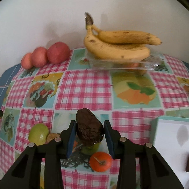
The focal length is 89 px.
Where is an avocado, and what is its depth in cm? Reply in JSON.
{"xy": [89, 129], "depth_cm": 10.1}
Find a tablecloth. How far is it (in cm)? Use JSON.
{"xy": [86, 90], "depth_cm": 20.3}
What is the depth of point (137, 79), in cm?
19.9
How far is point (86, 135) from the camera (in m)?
0.10
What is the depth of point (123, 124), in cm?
15.8
